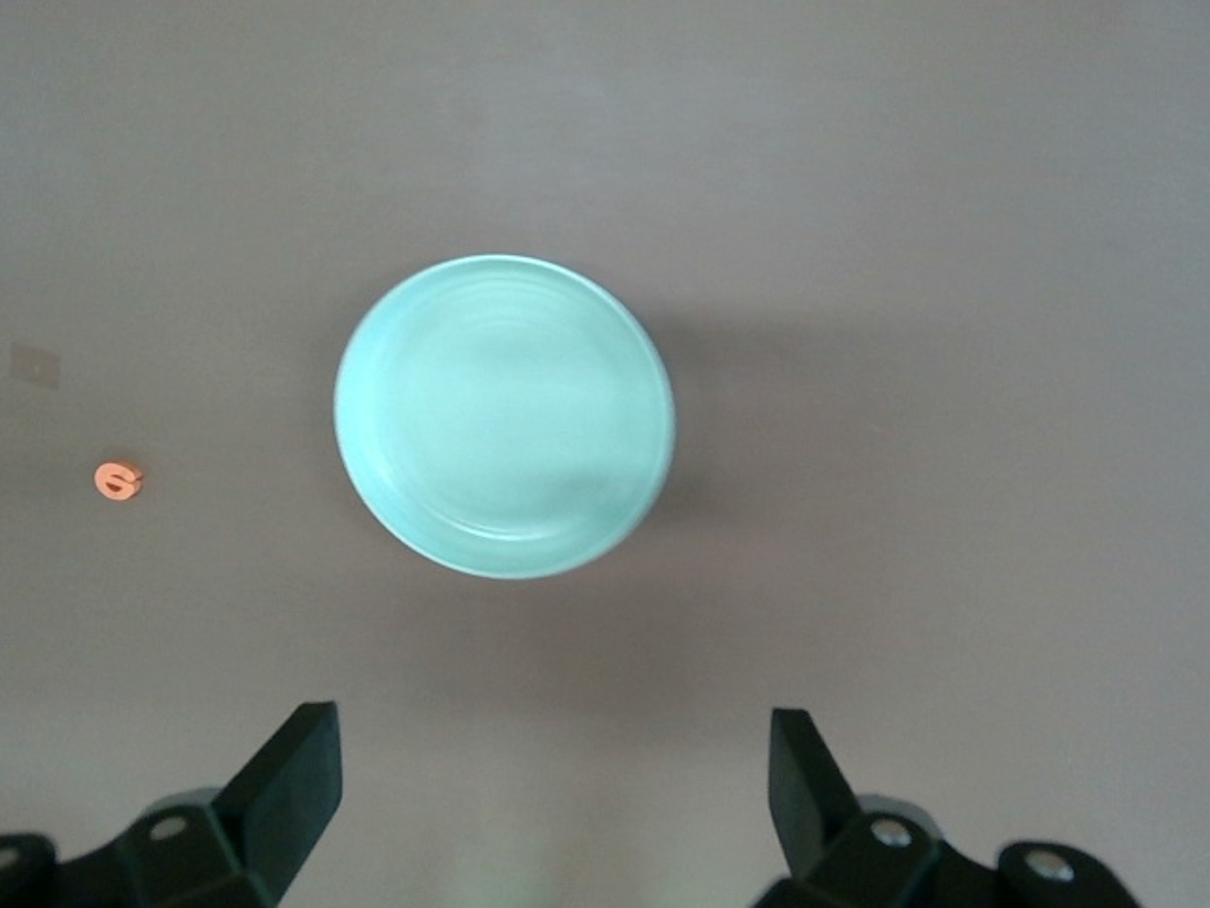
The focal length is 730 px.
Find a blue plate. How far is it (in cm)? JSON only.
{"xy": [505, 420], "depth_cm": 45.5}
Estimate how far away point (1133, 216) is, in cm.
41.6
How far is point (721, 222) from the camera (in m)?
0.422
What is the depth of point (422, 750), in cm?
53.9
